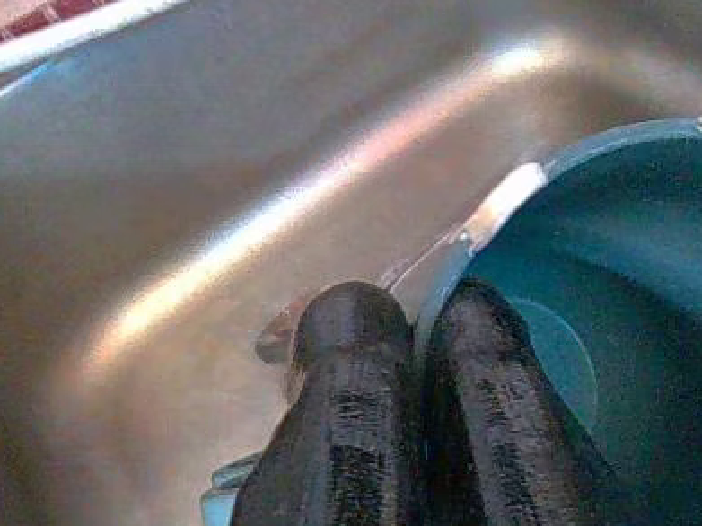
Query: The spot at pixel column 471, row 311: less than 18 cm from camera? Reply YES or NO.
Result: YES
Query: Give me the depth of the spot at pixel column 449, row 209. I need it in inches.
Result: 14.9 in
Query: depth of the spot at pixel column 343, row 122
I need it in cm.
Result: 38.1 cm
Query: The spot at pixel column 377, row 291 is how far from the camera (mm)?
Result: 82 mm
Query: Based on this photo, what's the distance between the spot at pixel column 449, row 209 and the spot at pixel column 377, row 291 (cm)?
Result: 30.2 cm
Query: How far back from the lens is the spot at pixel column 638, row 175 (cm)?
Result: 8.7 cm
